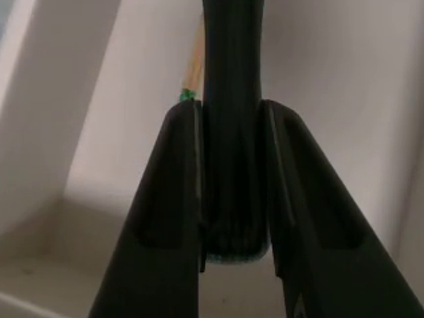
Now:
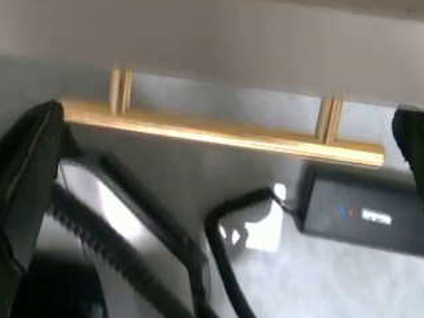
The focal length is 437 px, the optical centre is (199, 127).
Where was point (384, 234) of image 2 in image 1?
out of view
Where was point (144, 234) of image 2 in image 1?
out of view
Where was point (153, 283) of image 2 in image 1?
out of view
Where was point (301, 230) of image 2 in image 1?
out of view
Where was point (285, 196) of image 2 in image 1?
out of view
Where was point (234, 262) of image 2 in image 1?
out of view
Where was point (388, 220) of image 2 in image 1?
out of view
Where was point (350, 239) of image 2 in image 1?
out of view
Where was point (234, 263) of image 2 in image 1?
out of view
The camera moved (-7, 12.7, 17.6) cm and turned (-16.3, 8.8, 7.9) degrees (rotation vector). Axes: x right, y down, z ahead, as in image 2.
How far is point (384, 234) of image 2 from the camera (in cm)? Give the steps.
In image 1: out of view, so can't triangulate
Depth by eye ≈ 65.6 cm
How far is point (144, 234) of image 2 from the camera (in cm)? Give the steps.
In image 1: out of view, so can't triangulate
Depth by eye ≈ 43.0 cm
